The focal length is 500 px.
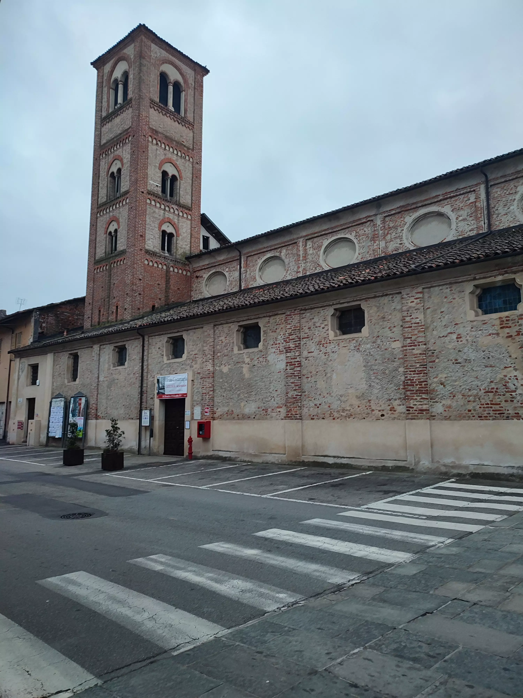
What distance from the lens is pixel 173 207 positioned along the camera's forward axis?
96.8 feet

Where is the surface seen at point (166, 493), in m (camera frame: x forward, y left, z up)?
(11.42, 2.18, -3.30)

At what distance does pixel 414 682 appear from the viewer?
2994 mm

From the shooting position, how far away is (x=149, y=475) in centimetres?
1501

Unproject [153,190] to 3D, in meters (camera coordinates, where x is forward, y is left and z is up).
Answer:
(28.55, 6.20, 9.06)

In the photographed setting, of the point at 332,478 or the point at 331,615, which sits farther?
the point at 332,478

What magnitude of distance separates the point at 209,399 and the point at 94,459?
17.6 feet

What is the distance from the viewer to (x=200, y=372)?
20000 mm

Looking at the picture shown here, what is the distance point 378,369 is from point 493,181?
8.35m

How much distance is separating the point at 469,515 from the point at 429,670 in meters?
5.45

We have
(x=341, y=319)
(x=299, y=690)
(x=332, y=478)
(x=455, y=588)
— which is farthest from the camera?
(x=341, y=319)

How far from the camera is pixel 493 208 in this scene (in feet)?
57.1

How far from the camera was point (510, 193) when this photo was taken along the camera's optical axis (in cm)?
1708

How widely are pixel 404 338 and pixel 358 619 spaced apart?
1111 cm

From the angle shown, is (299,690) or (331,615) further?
(331,615)

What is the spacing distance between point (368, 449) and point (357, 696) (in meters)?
12.0

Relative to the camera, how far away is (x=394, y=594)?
4.56 metres

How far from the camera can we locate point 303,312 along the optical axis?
55.6ft

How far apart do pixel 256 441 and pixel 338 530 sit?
10.4 m

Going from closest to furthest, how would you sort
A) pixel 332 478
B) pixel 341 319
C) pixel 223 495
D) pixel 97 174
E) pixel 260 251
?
1. pixel 223 495
2. pixel 332 478
3. pixel 341 319
4. pixel 260 251
5. pixel 97 174

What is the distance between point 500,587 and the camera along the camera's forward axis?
4.55m

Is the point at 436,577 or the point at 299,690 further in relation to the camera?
the point at 436,577

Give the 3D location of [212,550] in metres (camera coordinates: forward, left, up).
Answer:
(6.31, 0.62, -2.54)
